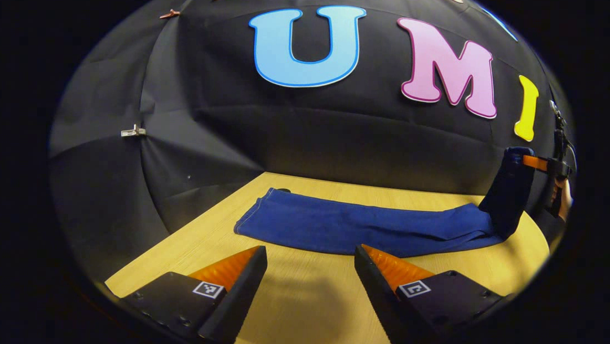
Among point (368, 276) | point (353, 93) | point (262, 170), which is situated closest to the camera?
point (368, 276)

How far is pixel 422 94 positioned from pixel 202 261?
0.64 m

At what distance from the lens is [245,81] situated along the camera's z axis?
44.7 centimetres

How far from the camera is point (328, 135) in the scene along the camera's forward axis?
1.581ft

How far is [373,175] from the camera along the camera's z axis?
20.57 inches

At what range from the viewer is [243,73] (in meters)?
0.43

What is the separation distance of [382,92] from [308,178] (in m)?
0.39

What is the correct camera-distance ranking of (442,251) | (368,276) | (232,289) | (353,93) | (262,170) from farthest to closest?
(262,170), (353,93), (442,251), (368,276), (232,289)

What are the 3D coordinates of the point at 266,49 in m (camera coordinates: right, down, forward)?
(-0.112, -0.386, 0.372)

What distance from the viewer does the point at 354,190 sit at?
54.0 centimetres

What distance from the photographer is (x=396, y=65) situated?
315 millimetres

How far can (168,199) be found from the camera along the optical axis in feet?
1.71

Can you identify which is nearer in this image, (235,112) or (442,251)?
(442,251)

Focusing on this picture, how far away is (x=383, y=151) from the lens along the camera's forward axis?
461 mm

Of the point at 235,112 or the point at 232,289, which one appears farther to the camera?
the point at 235,112

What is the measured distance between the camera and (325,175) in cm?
57.1

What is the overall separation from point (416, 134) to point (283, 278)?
1.587 feet

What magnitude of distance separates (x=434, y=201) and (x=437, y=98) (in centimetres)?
35.7

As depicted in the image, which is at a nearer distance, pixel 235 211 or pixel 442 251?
pixel 442 251

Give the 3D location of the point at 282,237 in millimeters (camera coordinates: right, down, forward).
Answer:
(-48, 154, 344)

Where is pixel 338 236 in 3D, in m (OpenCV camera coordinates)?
(0.069, 0.155, 0.345)

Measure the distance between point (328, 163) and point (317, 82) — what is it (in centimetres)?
27.4

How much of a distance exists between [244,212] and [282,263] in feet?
0.65
